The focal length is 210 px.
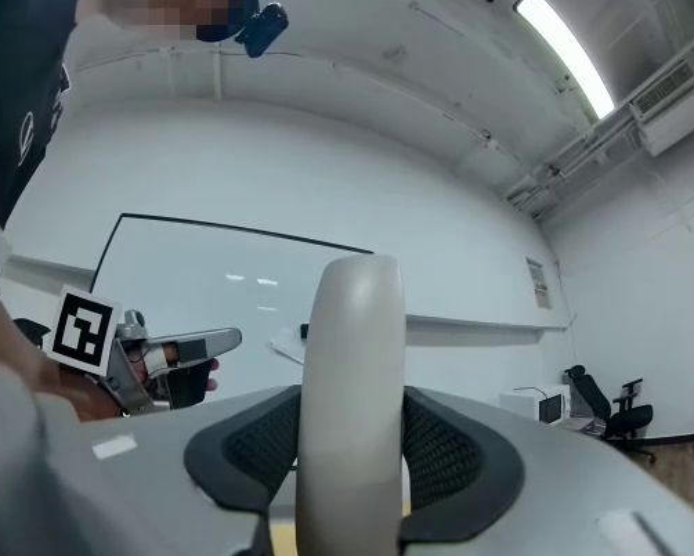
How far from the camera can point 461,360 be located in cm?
125.1

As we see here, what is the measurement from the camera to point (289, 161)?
124.9 cm

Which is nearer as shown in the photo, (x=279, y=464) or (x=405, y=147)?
(x=279, y=464)

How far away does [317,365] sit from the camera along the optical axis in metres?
0.093

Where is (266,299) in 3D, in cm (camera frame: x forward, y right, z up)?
(75.8, -30.4, -7.8)

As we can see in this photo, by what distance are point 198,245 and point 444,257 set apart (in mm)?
1408

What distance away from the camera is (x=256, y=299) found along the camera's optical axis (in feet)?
2.450

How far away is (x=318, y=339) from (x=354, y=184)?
4.683 feet

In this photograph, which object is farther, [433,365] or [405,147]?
[405,147]

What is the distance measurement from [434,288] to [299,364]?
0.914 metres

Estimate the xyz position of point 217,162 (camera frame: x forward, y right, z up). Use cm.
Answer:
(107.1, -77.3, 69.7)

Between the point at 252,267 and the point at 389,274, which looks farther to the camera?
the point at 252,267

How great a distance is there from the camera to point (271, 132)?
1328mm

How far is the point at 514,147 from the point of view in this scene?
170.8 centimetres

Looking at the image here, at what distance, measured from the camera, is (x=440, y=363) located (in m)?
1.198

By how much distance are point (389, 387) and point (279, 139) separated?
1685mm

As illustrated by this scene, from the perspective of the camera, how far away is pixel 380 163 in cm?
156.8

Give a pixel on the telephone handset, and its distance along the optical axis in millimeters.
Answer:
(350, 415), 78 millimeters
